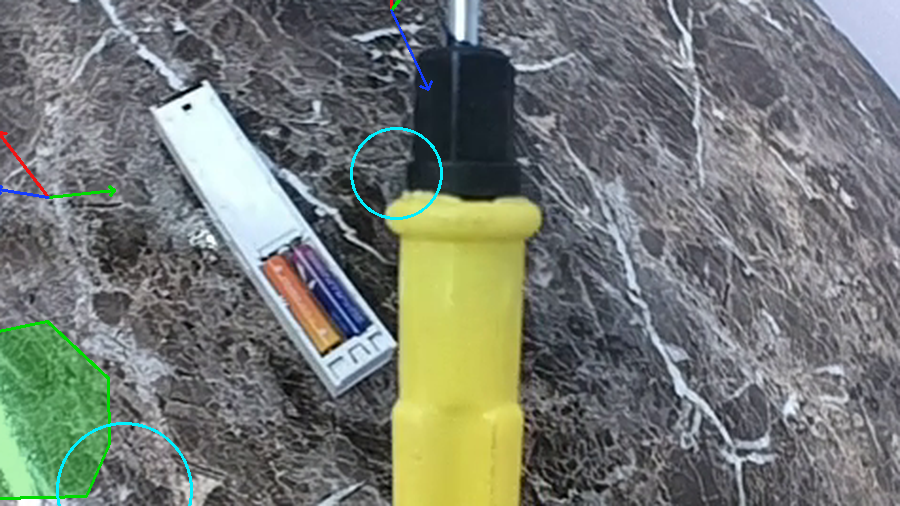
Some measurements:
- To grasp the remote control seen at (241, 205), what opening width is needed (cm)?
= 3.2
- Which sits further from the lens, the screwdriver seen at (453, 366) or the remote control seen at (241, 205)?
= remote control
